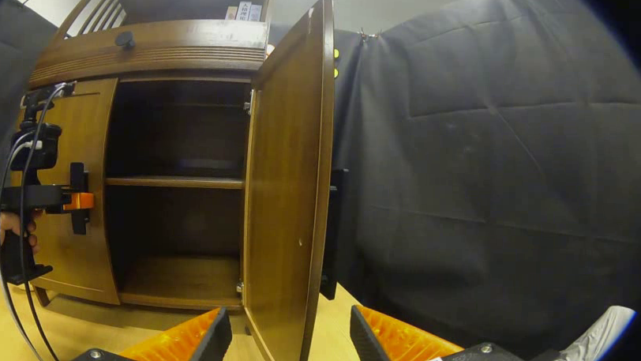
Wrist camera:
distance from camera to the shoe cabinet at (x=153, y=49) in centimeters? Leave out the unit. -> 35.1
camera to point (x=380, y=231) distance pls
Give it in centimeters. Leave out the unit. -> 88.4
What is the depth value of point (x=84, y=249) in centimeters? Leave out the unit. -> 30.4
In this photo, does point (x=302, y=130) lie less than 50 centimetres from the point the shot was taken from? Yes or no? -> Yes
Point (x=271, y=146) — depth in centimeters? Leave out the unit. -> 31.2
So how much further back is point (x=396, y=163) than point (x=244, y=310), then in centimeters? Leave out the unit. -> 43.5
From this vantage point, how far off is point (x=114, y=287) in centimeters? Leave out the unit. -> 33.1
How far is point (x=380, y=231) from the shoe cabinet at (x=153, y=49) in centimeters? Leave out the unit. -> 90.5
